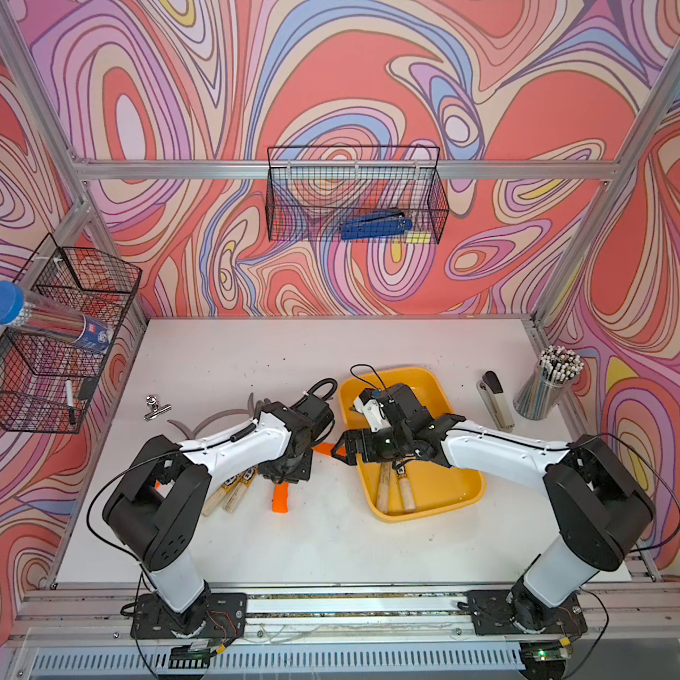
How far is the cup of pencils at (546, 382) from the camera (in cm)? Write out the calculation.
Endpoints: (520, 416), (571, 349)
Actual span ≈ 20.2 cm
Span in the image = √((571 - 520)² + (416 - 349)²) = 84 px
Focal length ≈ 420 px
Distance = focal length × actual span / span in the image = 420 × 20.2 / 84 = 101.0 cm
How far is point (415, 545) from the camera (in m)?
0.83
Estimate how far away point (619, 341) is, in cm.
93.2
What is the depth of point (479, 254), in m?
1.11
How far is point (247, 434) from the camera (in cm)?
57.5
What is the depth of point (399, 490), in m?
0.88
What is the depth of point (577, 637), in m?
0.72
